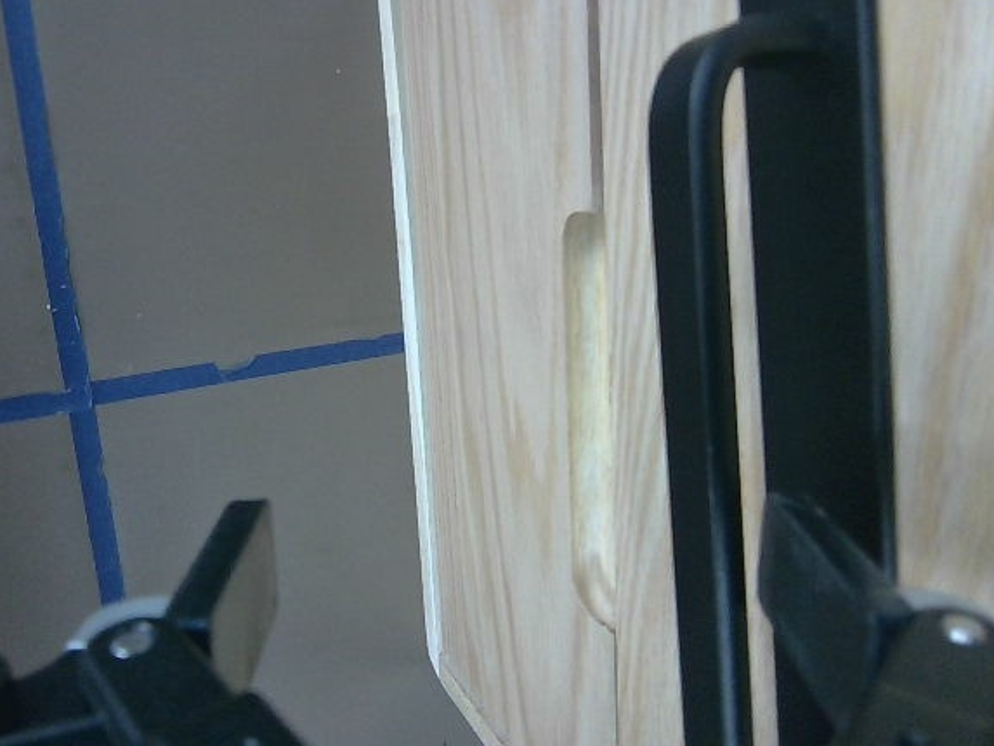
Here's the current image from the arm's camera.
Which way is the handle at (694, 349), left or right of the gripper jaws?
I'm going with right.
